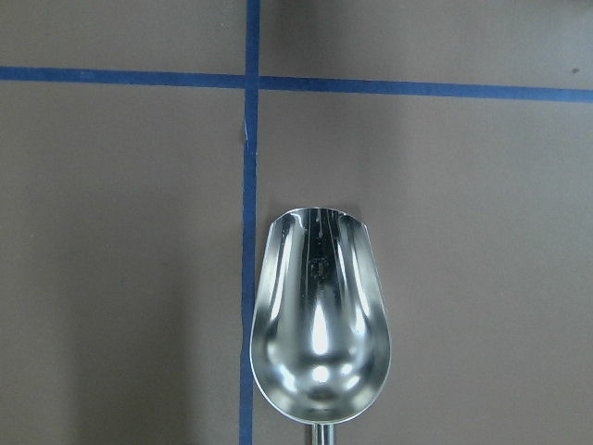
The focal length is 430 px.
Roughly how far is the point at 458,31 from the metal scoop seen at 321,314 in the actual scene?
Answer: Around 24.7 cm
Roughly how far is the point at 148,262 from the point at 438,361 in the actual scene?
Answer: Around 24.1 cm
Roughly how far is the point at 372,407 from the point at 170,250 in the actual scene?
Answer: Around 20.1 cm
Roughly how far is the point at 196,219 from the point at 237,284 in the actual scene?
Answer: Around 5.9 cm
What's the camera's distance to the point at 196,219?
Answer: Around 32.6 cm
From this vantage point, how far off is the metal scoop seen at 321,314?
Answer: Around 31.3 cm
